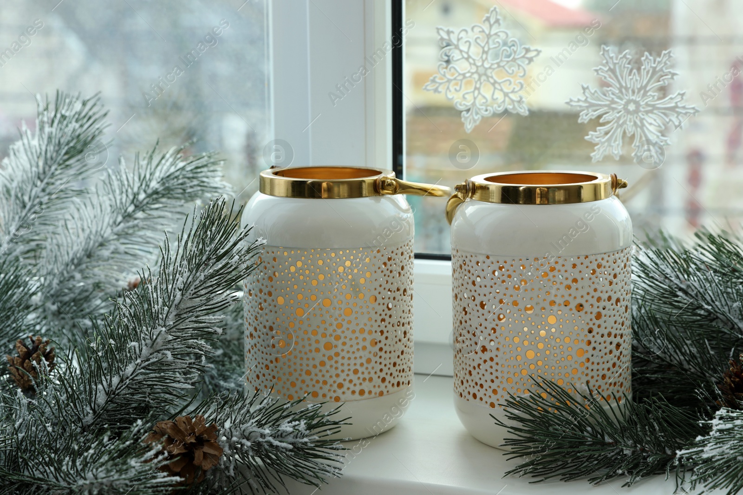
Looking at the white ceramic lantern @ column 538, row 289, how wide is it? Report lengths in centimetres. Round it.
About 13 cm, judging by the image.

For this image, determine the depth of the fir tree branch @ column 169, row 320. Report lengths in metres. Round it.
Looks like 0.72 m.

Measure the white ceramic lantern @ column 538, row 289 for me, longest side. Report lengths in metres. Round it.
That's around 0.20 m.

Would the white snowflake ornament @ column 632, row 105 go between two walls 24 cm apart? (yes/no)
yes

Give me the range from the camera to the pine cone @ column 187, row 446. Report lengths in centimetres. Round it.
71 cm or so.

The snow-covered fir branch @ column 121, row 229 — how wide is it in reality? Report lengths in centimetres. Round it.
About 8 cm across.

